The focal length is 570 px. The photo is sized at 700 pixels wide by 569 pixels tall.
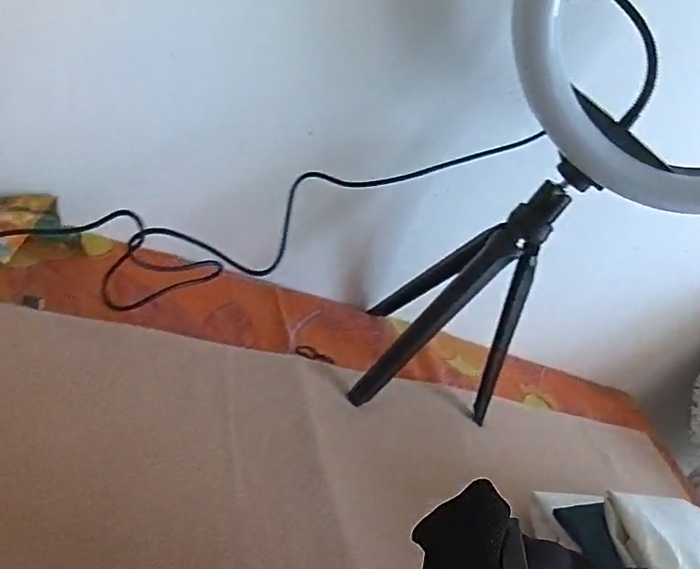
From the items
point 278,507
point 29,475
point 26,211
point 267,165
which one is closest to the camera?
point 29,475

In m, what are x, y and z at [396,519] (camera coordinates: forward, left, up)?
(0.308, -0.024, -0.135)

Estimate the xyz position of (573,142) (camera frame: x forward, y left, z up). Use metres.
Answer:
(0.318, -0.130, 0.090)

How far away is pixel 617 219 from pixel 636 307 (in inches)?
5.85

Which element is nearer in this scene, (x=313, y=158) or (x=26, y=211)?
(x=26, y=211)

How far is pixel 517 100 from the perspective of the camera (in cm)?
39.2

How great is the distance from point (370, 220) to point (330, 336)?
0.304 ft

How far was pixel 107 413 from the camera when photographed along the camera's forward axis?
10.56 inches

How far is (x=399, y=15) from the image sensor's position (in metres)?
0.336

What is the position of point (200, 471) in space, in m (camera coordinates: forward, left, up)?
(0.270, 0.079, -0.090)

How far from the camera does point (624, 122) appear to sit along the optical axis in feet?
1.043

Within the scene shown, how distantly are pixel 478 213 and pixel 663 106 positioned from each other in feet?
0.577

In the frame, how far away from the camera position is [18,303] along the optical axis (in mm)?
293

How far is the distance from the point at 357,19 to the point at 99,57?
162mm

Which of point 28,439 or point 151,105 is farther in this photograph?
point 151,105

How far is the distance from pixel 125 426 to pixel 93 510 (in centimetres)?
5.3

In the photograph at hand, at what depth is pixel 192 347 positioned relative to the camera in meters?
0.338

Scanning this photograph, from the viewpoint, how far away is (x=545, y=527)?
343mm

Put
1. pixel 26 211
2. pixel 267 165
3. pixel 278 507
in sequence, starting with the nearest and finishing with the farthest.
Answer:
pixel 278 507 → pixel 26 211 → pixel 267 165

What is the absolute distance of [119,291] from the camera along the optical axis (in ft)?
1.135

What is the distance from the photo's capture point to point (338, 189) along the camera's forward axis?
0.410 metres

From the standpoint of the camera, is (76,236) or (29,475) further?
(76,236)
